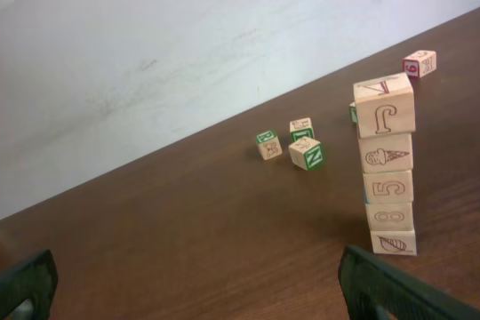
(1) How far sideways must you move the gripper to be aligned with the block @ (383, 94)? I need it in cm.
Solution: right 11.3
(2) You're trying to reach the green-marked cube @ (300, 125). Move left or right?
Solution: right
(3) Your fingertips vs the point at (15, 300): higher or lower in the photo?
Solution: higher
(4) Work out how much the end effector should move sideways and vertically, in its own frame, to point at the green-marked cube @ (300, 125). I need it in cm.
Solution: right 14.7 and down 6.7
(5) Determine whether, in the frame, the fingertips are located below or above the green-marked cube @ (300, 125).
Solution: below
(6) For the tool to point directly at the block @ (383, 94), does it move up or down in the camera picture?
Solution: up
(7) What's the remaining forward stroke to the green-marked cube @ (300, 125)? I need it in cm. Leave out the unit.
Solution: 33.0
